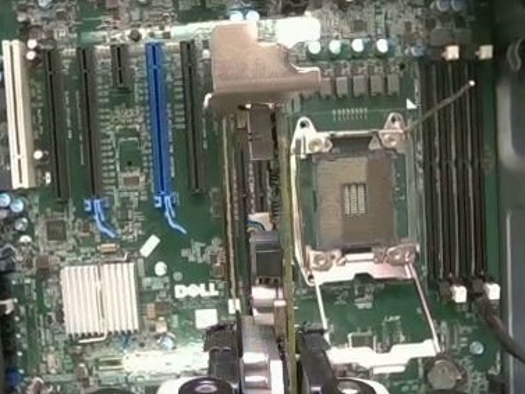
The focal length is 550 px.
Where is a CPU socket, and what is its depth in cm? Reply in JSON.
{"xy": [343, 174], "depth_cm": 33.4}
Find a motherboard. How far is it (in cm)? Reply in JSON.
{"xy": [142, 123], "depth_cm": 33.0}
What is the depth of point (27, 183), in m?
0.315
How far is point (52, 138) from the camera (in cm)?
32.0
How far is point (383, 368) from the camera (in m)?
0.289
